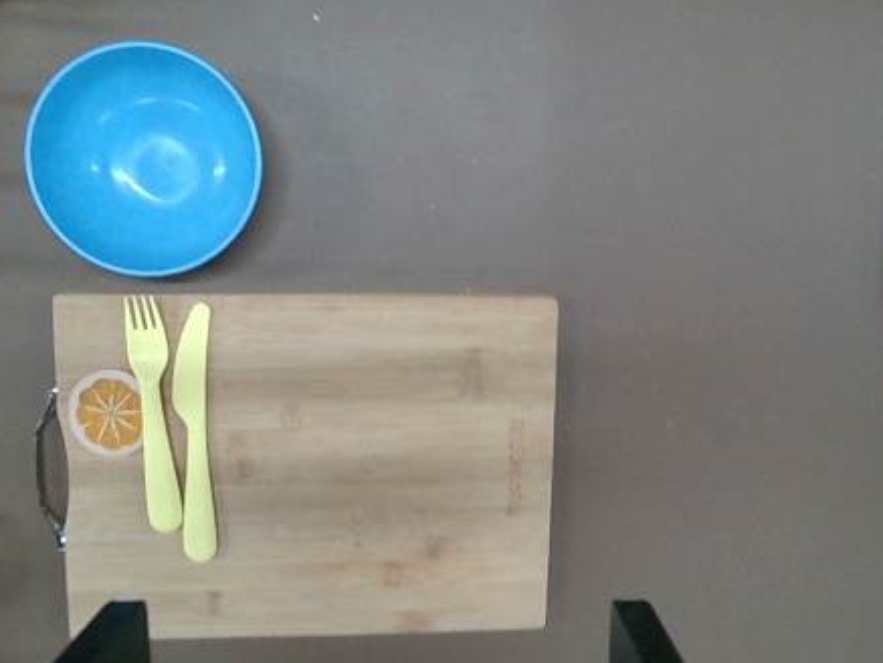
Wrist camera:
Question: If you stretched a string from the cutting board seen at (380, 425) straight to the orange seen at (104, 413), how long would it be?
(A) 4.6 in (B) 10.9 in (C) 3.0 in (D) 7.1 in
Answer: (D) 7.1 in

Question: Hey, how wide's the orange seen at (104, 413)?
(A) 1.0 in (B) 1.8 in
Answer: (B) 1.8 in

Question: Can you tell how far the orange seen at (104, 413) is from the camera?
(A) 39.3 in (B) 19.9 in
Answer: (B) 19.9 in

